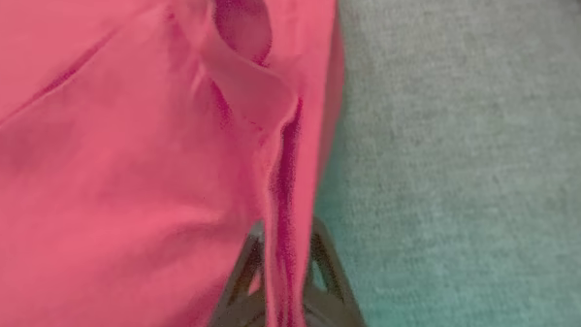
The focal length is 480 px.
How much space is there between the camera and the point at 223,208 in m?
0.114

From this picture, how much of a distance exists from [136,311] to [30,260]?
0.113 feet

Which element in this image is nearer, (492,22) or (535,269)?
(535,269)

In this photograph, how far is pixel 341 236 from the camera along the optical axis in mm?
119

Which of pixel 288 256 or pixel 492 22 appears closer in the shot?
pixel 288 256

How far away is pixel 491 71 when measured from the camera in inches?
5.38

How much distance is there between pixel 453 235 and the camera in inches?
4.55

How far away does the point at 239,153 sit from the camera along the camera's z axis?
0.383 feet

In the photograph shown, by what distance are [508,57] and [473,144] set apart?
3.1cm

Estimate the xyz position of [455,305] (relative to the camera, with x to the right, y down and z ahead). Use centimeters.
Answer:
(3.8, 3.2, 10.8)

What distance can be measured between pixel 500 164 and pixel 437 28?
49 mm

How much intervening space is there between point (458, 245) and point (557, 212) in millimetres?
25

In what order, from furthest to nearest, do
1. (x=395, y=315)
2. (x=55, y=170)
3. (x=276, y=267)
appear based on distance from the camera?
(x=55, y=170) → (x=395, y=315) → (x=276, y=267)

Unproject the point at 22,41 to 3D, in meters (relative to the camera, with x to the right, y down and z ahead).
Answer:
(-0.094, -0.043, 0.167)

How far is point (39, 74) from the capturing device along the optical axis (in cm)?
15.5

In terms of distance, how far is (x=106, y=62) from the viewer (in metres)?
0.127

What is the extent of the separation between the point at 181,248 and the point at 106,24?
0.092 metres

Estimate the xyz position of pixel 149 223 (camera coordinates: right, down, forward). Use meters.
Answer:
(-0.034, 0.015, 0.115)

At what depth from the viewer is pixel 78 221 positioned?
0.121 metres

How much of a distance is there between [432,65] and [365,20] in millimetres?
27

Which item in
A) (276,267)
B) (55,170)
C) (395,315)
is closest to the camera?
(276,267)

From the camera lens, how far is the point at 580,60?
0.135 meters

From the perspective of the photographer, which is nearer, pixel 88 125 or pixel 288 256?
pixel 288 256
